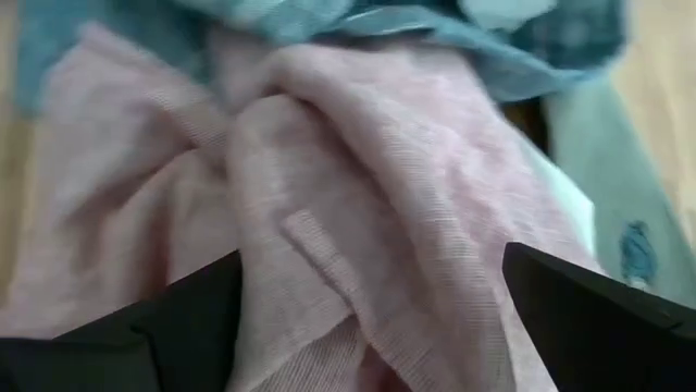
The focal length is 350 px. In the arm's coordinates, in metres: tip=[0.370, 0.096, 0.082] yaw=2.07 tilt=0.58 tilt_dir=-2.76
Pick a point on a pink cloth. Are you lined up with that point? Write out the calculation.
Pink cloth: pixel (395, 232)
Going straight down, the gripper lands at: (389, 255)
Gap right in the image ≈ 0.002 m
Gap up in the image ≈ 0.007 m
Image right, in the arm's axes = (cos(yaw), sin(yaw)) = (cos(2.07), sin(2.07)) = (-0.479, 0.878)
Image up, in the arm's axes = (-sin(yaw), cos(yaw)) = (-0.878, -0.479)
Move = gap right × image right + gap up × image up = 0.002 × (-0.479, 0.878) + 0.007 × (-0.878, -0.479) = (-0.007, -0.002) m
New position = tip + move = (0.370, 0.096) + (-0.007, -0.002) = (0.363, 0.094) m
Length of the move = √((-0.007)² + (-0.002)²) = 0.007 m
Lined up (within 0.02 m)? 0.007 < 0.02, so yes
